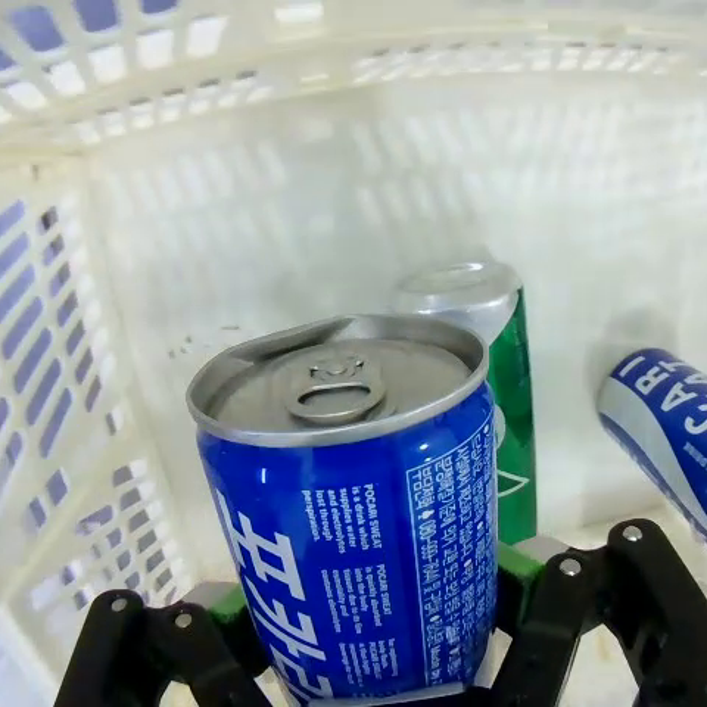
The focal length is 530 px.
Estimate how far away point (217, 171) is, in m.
0.208
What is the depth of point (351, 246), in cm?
21.9
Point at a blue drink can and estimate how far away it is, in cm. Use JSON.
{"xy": [360, 516], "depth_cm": 8.1}
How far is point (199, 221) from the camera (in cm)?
21.5
